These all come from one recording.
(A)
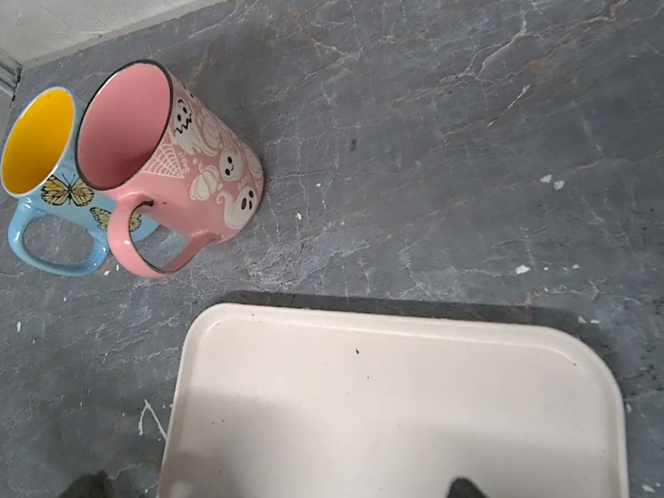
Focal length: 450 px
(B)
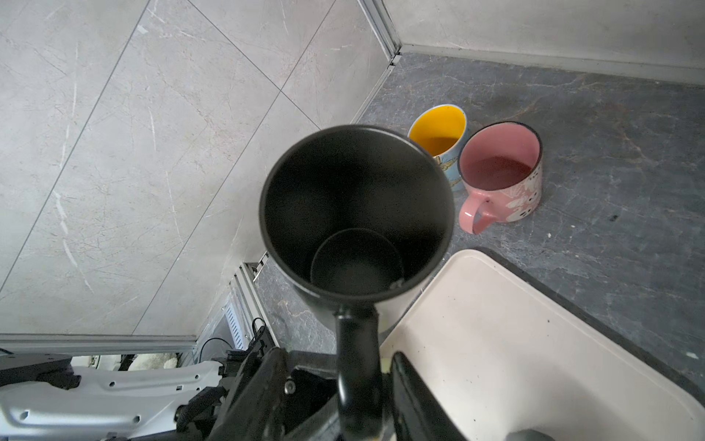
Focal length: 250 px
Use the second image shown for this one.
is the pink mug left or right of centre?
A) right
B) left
A)
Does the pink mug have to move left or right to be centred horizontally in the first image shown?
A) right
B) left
A)
